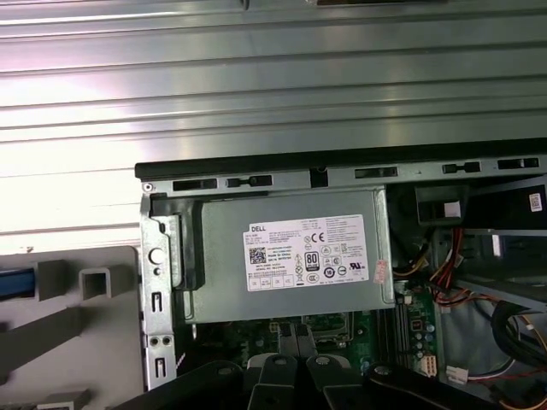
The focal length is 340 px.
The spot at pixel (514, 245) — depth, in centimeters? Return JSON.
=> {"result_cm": 36.1}
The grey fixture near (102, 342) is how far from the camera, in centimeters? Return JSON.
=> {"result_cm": 35.8}
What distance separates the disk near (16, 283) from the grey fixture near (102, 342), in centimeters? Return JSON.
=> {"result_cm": 10.7}
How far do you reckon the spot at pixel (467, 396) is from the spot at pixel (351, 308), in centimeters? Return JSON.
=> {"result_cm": 12.7}
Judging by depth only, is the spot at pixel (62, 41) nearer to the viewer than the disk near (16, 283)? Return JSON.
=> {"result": false}
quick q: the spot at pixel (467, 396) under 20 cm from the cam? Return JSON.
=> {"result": true}
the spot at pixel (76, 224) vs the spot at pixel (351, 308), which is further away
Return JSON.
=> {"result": "spot at pixel (76, 224)"}
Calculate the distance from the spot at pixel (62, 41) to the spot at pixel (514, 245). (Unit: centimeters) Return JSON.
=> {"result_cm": 55.1}
